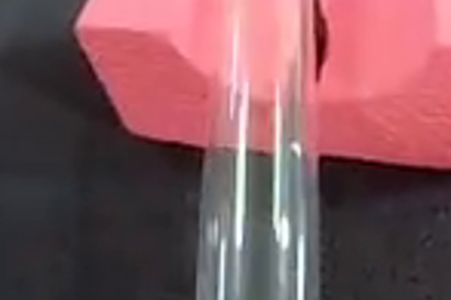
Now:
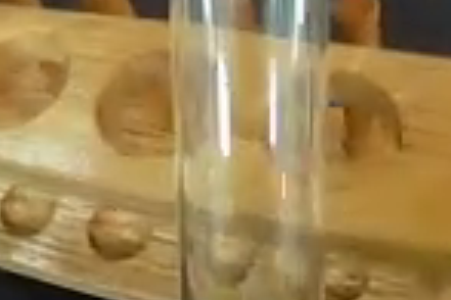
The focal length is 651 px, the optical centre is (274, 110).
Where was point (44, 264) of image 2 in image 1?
out of view
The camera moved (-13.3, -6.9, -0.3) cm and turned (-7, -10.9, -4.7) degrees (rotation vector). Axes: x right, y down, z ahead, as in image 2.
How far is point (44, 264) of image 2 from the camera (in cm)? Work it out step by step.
Match in image 1: out of view, so can't triangulate
Depth ≈ 17.1 cm
